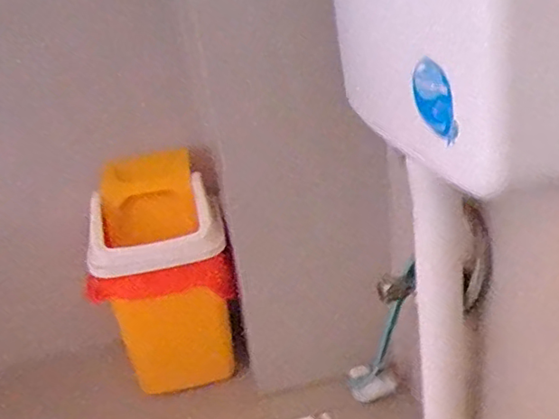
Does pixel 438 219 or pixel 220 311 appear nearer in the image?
pixel 438 219

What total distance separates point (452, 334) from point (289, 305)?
0.426 meters

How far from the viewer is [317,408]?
101.2cm

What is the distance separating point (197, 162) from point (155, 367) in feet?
1.222

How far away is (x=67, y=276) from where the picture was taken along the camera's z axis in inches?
43.04

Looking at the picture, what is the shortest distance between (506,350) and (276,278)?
0.475 metres

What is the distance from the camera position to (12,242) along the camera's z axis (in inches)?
35.90

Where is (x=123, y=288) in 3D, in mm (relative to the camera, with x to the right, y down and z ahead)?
(-247, 125, 933)

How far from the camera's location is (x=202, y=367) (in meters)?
1.065

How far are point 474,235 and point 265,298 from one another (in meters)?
0.526

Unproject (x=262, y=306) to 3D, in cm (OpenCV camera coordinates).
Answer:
(-3.1, 17.7, 107.9)

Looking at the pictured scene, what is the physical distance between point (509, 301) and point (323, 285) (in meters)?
0.464

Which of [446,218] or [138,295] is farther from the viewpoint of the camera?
[138,295]

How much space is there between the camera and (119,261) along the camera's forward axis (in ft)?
3.011

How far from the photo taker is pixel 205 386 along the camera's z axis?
107.5 centimetres

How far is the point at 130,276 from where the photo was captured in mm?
919

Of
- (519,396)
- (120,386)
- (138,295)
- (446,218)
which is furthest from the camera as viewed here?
(120,386)

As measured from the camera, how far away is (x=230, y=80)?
1.048 m

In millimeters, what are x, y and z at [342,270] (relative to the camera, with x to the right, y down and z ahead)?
(115, 112, 1084)

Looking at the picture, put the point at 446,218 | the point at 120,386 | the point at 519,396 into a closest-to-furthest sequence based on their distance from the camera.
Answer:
the point at 446,218 < the point at 519,396 < the point at 120,386

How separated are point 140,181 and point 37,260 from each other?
246mm

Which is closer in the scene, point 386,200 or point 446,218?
point 446,218

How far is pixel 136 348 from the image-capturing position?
3.335 feet
